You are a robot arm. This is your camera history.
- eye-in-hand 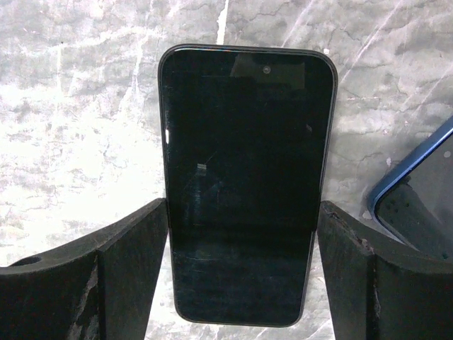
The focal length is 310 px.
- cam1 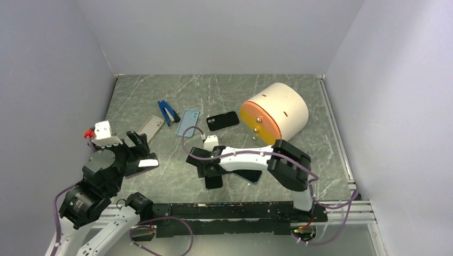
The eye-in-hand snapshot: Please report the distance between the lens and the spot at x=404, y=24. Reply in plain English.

The spot at x=404, y=24 sits 0.115 metres from the camera.

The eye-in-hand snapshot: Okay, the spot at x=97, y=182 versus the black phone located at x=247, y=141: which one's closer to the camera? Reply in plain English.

Of the two, the spot at x=97, y=182 and the black phone located at x=247, y=141, the one nearest the camera is the black phone located at x=247, y=141.

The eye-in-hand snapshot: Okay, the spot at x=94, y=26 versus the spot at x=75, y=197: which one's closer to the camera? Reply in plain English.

Checking the spot at x=94, y=26 against the spot at x=75, y=197, the one with less depth is the spot at x=94, y=26.

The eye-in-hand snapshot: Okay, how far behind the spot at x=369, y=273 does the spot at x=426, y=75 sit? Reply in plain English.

The depth of the spot at x=426, y=75 exceeds that of the spot at x=369, y=273 by 0.042 metres.

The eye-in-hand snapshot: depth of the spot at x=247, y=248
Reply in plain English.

The spot at x=247, y=248 appears at a camera distance of 0.156 metres.

